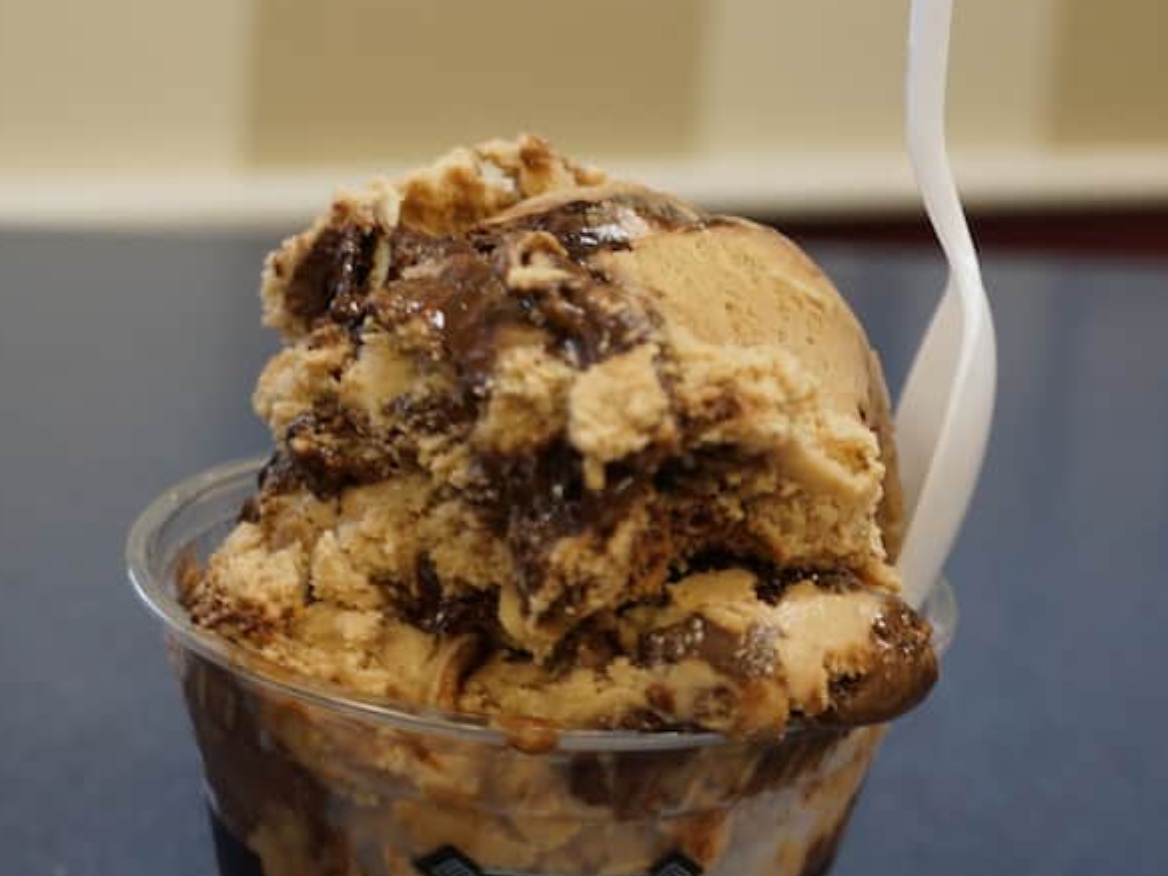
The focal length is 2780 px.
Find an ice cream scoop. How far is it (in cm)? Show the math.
Position in the image: (567, 462)
Endpoints: (265, 375), (892, 562)
Size in the image = √((892 - 265)² + (562 - 375)²) = 654 px
Real size ≈ 7.2 cm
Distance = focal length · real size / size in the image = 2780 · 7.2 / 654 = 30.6 cm
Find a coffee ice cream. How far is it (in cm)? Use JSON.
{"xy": [537, 686], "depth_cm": 30.0}
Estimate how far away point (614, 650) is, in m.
0.30
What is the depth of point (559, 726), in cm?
29.3
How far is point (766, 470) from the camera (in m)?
0.30
